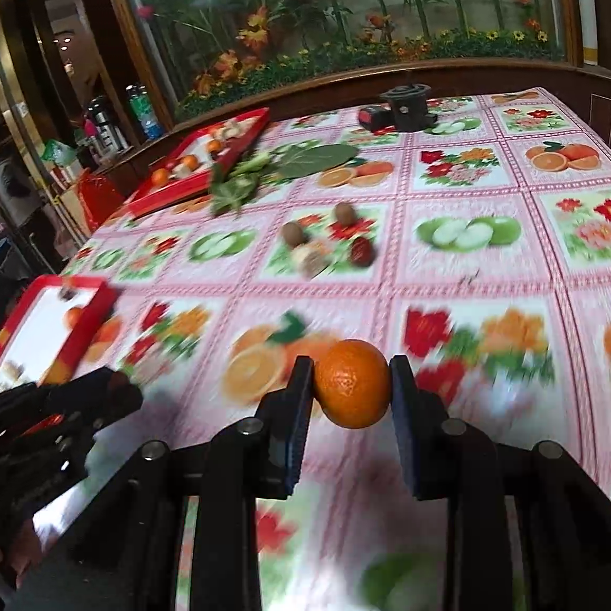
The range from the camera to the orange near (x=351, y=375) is 10cm.
